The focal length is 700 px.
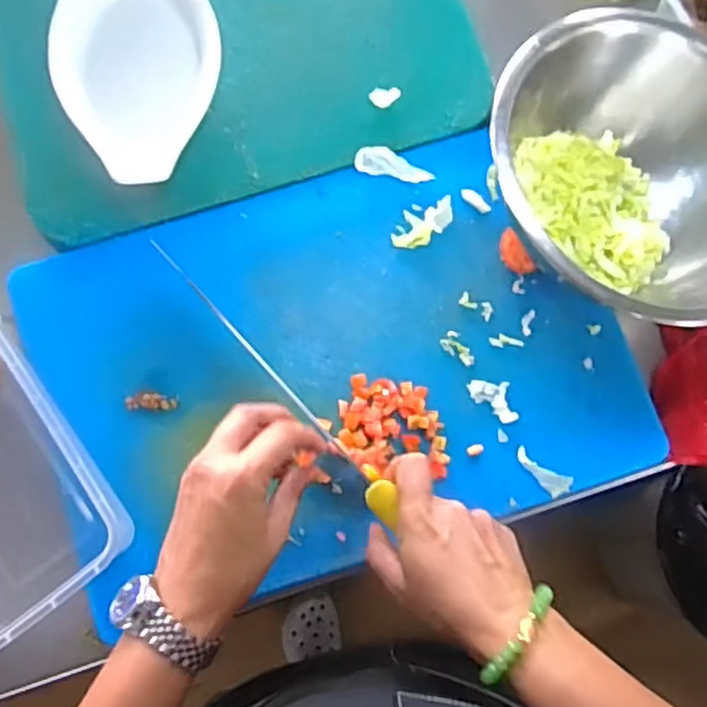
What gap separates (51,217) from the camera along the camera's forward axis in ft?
1.80

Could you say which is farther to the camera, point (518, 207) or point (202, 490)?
point (518, 207)

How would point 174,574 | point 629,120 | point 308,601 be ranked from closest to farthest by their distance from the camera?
1. point 174,574
2. point 629,120
3. point 308,601

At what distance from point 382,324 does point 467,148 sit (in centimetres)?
16.2

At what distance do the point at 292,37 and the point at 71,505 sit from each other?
417mm

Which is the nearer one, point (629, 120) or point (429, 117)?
point (629, 120)

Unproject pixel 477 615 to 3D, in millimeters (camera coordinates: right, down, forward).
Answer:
(70, 150, 391)

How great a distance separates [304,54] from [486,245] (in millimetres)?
219

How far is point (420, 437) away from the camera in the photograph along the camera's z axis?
20.74 inches

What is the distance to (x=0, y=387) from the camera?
19.87 inches

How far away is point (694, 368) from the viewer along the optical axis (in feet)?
1.86

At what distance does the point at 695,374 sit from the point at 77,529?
0.49 meters

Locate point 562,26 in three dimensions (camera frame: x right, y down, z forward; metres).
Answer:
(0.145, -0.227, 0.528)

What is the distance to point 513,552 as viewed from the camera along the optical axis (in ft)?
1.39

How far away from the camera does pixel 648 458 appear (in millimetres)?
539

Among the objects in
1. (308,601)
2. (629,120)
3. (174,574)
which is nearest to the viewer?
(174,574)

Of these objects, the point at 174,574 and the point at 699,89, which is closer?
the point at 174,574

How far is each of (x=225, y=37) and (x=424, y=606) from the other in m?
0.47

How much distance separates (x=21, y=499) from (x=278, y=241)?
0.916 ft

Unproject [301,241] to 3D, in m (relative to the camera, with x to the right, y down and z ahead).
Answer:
(-0.043, -0.088, 0.571)

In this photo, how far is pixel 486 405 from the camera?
54.0 centimetres

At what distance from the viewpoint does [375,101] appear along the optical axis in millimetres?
595

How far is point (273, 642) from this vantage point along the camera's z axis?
1.21 metres
